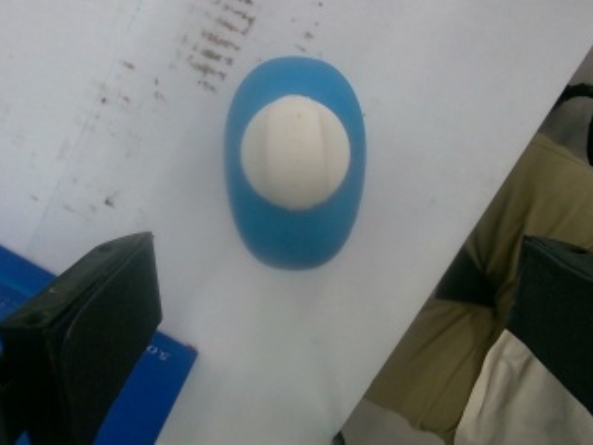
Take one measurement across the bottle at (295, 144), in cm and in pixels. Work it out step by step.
True span ≈ 7.9 cm
Edge pixels: (295, 58), (295, 267)
Span in pixels = 267 - 58 = 209 px
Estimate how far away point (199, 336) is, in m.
0.33
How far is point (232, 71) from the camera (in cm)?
29.4
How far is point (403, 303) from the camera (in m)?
0.33
